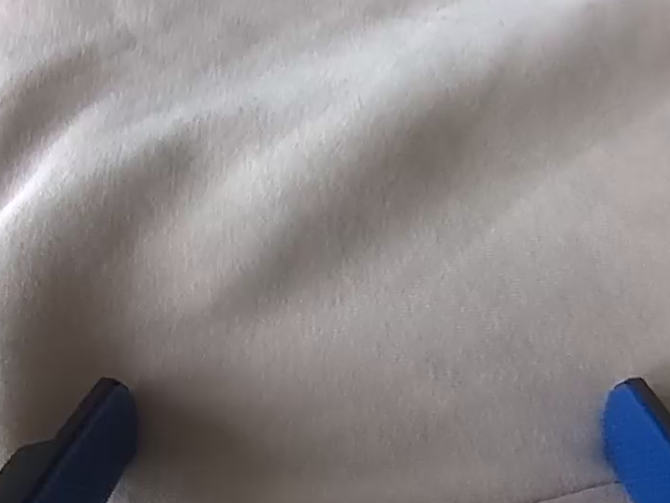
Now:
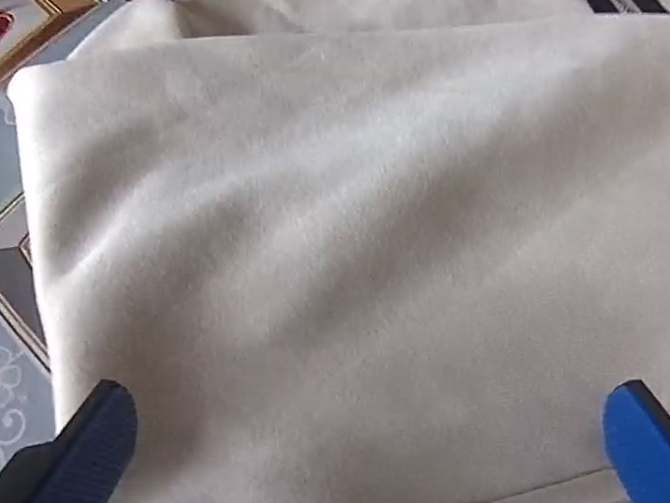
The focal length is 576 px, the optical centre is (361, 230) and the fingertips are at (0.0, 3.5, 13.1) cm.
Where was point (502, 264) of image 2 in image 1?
[495, 223]
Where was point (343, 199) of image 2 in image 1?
[308, 139]
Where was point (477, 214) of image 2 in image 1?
[468, 160]
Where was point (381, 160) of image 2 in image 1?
[356, 94]
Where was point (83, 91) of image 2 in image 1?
[24, 17]
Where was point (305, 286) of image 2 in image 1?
[257, 243]
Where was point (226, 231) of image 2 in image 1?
[169, 176]
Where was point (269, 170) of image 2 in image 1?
[225, 104]
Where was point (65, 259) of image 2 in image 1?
out of view
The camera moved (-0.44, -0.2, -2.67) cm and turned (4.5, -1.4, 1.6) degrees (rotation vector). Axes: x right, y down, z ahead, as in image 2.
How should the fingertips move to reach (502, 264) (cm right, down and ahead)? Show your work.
In image 1: (495, 223)
Lens distortion: too large to triangulate
Estimated depth: about 15.0 cm
Right of the camera = (x - centre x) * depth / focal length = (502 - 361) * 15.0 / 576 = 3.7 cm
Down from the camera = (y - centre y) * depth / focal length = (264 - 230) * 15.0 / 576 = 0.9 cm
From the fingertips = (right, down, depth) - fingertips = (3.7, 0.9, 15.0) - (0.0, 3.5, 13.1) = (3.7, -2.6, 1.9) cm
If I closed now, would that point be between the fingertips? no
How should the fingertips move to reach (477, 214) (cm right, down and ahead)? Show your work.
In image 1: (468, 160)
Lens distortion: too large to triangulate
Estimated depth: about 15.7 cm
Right of the camera = (x - centre x) * depth / focal length = (477 - 361) * 15.7 / 576 = 3.2 cm
Down from the camera = (y - centre y) * depth / focal length = (214 - 230) * 15.7 / 576 = -0.4 cm
From the fingertips = (right, down, depth) - fingertips = (3.2, -0.4, 15.7) - (0.0, 3.5, 13.1) = (3.2, -3.9, 2.6) cm
If I closed now, would that point be between the fingertips? no
